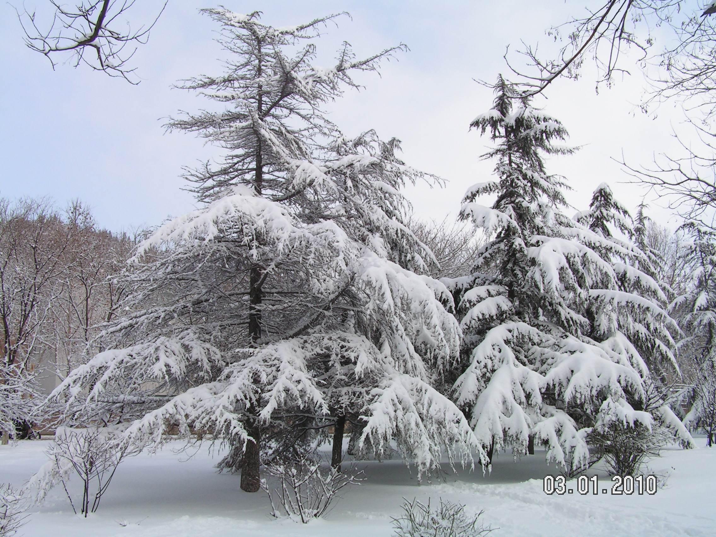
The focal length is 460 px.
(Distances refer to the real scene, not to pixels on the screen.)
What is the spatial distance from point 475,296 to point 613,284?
3.16m

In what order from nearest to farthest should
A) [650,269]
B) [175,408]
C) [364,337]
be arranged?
[175,408], [364,337], [650,269]

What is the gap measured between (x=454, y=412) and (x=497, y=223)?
4.85 meters

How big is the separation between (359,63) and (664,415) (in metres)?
10.8

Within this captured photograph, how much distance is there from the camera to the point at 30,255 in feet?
61.3

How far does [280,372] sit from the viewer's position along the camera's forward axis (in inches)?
272

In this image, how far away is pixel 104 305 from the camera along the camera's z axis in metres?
22.0

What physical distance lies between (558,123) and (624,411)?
276 inches

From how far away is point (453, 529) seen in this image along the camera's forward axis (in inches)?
187

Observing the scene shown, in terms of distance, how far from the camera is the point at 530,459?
1346 cm

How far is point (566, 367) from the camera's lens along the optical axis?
9.64 m

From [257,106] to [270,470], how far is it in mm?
7214

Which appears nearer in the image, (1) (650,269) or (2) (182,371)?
(2) (182,371)

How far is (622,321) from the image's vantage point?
11.8 meters

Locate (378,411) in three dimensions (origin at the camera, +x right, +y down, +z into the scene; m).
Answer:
(0.30, 2.11, 6.83)

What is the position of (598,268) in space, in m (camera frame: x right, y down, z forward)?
(5.54, 0.01, 10.64)

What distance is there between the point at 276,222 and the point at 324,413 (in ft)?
10.0

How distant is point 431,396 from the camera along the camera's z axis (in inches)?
302

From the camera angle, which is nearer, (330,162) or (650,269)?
(330,162)

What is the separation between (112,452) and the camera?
22.5ft

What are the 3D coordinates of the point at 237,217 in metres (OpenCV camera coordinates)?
(-1.87, -0.79, 7.19)

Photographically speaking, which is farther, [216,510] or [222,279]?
[222,279]

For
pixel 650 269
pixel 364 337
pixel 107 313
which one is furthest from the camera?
pixel 107 313
